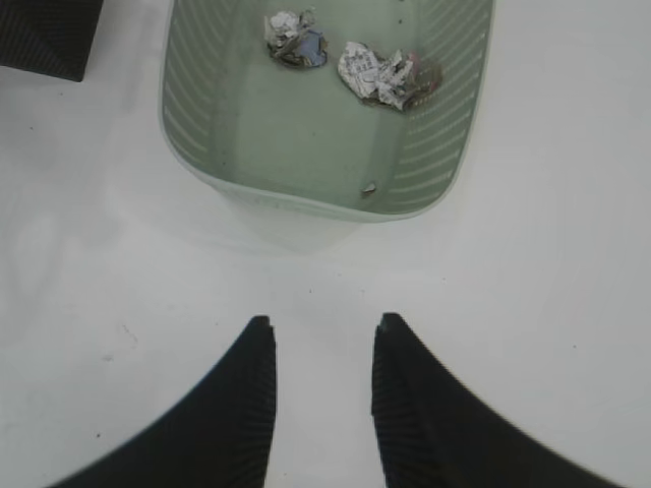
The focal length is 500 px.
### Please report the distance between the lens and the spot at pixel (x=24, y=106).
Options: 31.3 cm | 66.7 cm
31.3 cm

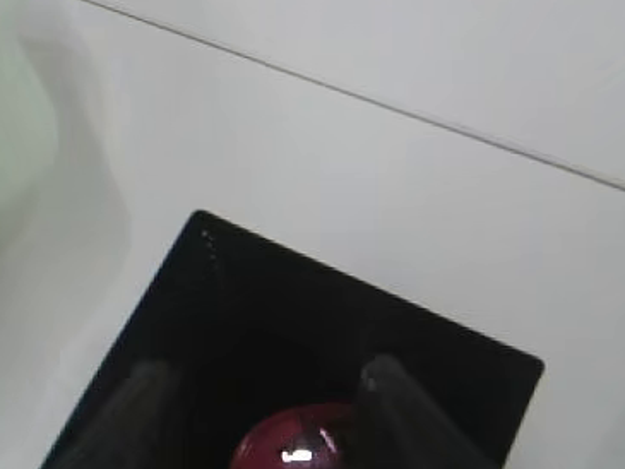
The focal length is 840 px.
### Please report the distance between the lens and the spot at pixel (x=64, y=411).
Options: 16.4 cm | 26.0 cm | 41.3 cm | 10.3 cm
26.0 cm

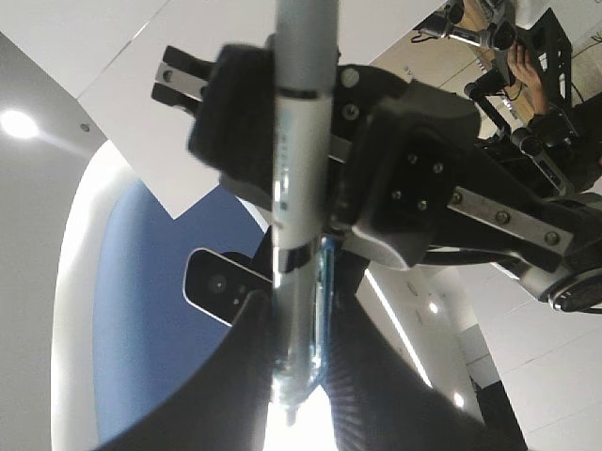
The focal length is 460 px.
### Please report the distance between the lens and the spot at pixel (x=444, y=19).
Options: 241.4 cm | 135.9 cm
135.9 cm

